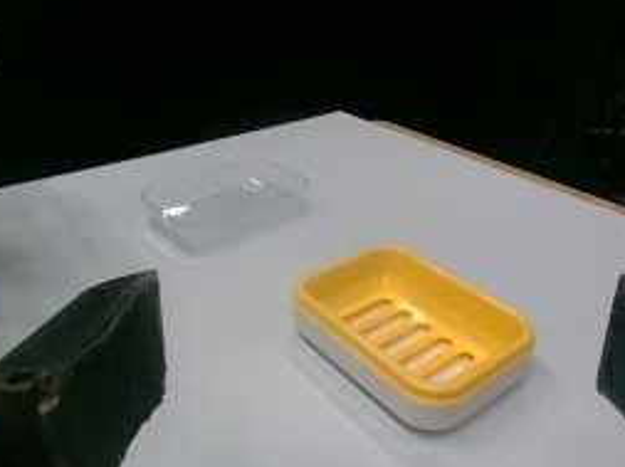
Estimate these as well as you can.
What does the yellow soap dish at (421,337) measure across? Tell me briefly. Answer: 5.3 inches wide.
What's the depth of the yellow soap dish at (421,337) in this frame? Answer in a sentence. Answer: Its depth is about 13.2 inches.
